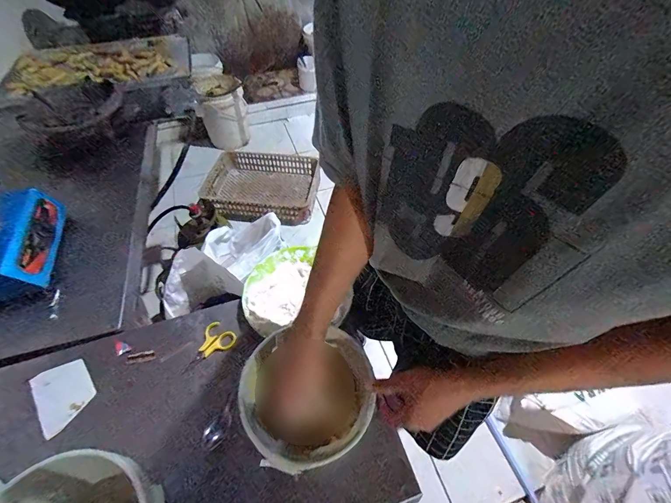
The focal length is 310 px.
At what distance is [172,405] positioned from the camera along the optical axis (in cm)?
54.3

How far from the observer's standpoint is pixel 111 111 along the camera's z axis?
3.166 feet

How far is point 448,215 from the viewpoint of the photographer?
0.938 ft

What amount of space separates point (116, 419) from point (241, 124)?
189.8cm

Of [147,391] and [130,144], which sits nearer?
[147,391]

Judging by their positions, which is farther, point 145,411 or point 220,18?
point 220,18

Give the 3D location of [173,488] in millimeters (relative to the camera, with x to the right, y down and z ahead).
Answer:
(-229, 336, 447)

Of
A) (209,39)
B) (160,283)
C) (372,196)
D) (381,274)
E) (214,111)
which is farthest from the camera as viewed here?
(209,39)

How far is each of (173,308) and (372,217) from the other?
2.180 ft

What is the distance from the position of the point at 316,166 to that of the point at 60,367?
154.3 cm

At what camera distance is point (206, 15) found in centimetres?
219.3

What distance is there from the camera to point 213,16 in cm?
223.9

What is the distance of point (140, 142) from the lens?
3.540 feet

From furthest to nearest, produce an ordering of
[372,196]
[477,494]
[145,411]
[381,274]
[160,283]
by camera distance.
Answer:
[160,283], [477,494], [145,411], [381,274], [372,196]

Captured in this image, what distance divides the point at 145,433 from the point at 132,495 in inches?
3.28

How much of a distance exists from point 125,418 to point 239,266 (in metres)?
0.562

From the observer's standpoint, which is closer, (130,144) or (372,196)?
(372,196)

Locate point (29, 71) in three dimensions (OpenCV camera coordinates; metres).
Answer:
(-1.282, -0.758, 1.321)

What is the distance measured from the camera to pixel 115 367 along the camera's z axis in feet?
1.924

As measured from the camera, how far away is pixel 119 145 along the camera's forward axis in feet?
3.455

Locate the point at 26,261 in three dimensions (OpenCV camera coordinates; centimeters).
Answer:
(-63.9, 2.0, 65.3)

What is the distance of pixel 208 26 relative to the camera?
219.3 centimetres

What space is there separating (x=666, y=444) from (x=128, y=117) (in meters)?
1.688
